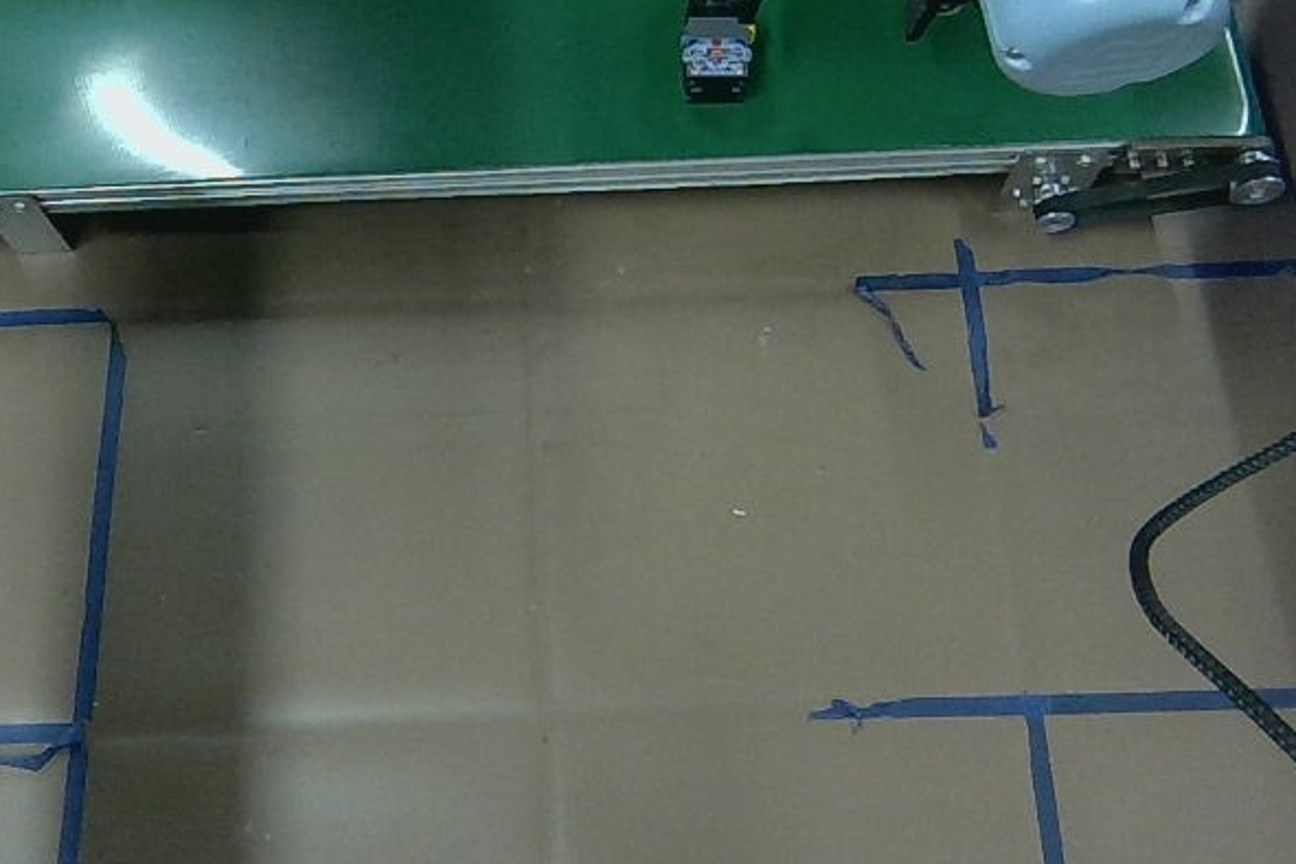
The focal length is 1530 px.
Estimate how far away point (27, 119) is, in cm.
87.2
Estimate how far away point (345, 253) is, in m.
0.903
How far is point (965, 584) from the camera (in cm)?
80.4
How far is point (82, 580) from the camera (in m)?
0.830
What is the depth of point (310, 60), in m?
0.878
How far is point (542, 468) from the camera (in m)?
0.841
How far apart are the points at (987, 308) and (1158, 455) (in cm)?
12.0
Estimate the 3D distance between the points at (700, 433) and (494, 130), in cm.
20.4
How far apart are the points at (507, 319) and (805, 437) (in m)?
0.180
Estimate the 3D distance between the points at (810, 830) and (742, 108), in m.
0.381
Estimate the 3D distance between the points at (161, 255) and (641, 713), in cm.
38.6
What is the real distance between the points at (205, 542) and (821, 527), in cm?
33.4
